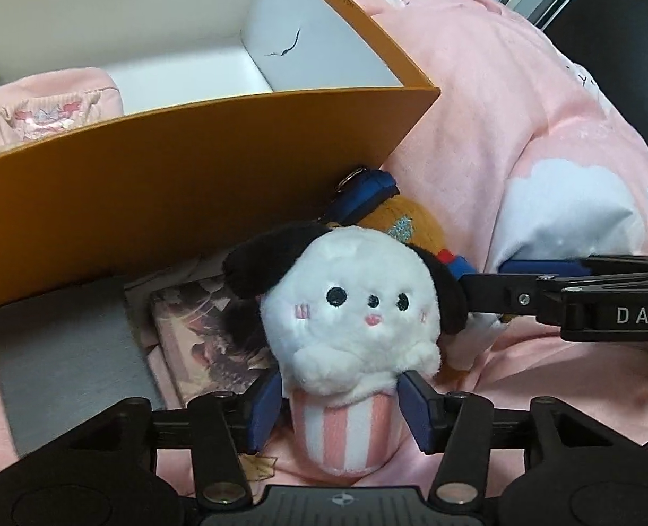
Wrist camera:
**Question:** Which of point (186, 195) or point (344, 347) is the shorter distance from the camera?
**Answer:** point (344, 347)

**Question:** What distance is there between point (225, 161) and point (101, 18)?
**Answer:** 21.6cm

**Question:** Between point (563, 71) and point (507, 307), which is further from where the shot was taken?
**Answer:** point (563, 71)

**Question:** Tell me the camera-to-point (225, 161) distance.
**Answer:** 16.0cm

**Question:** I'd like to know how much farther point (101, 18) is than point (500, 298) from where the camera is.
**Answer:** 6.3cm

